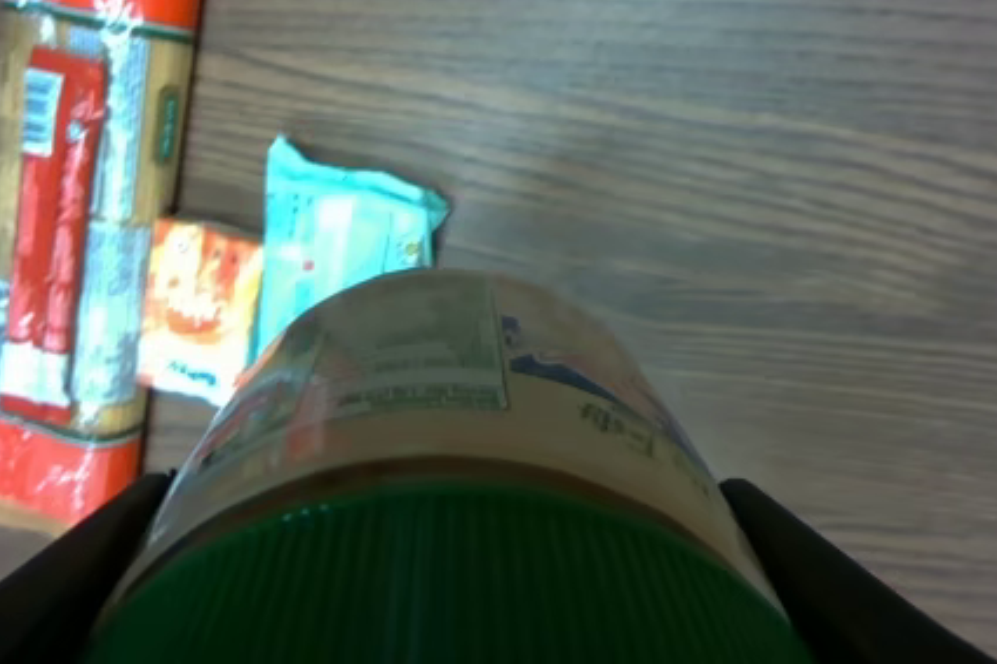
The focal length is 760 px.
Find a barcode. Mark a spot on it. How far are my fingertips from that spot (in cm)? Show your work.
Where the fingertips would meet: pixel (455, 518), depth ≈ 9.5 cm
Barcode: pixel (45, 80), depth ≈ 30.2 cm
Ahead = object depth − fingertip depth = 30.2 − 9.5 = 20.7 cm
Right of the fingertips ≈ -16.4 cm
Down from the fingertips ≈ -9.8 cm
Total distance = √(ahead² + right² + down²) = √(20.7² + (-16.4)² + (-9.8)²) = 28.2 cm
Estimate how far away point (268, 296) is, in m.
0.318
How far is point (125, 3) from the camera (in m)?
0.300
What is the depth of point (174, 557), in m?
0.063
